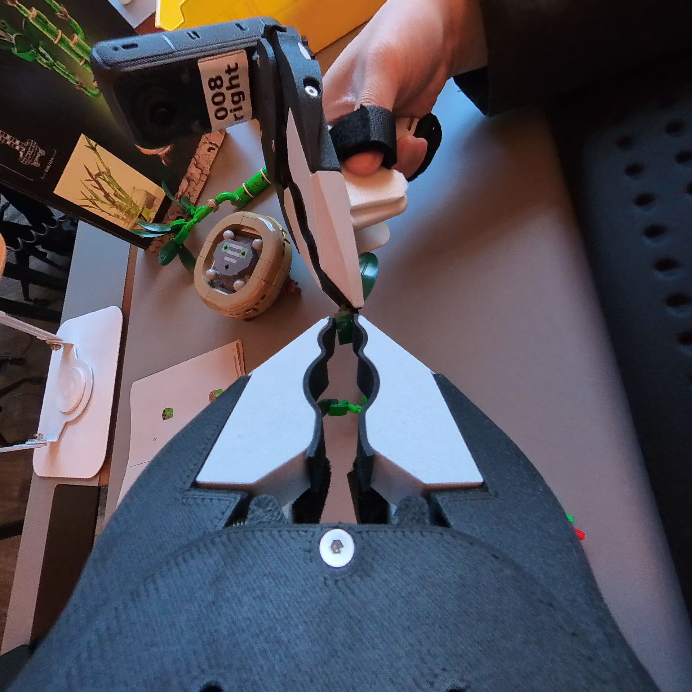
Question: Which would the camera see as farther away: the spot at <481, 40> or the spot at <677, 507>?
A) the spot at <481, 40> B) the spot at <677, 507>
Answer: A

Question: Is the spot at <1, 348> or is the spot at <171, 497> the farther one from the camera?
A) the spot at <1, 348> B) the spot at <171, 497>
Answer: A

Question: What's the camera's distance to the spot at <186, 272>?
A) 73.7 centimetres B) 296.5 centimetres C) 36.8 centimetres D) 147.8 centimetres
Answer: C

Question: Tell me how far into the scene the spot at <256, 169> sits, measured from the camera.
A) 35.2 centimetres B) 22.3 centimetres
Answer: A

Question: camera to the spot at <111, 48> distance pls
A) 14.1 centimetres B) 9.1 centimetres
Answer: A

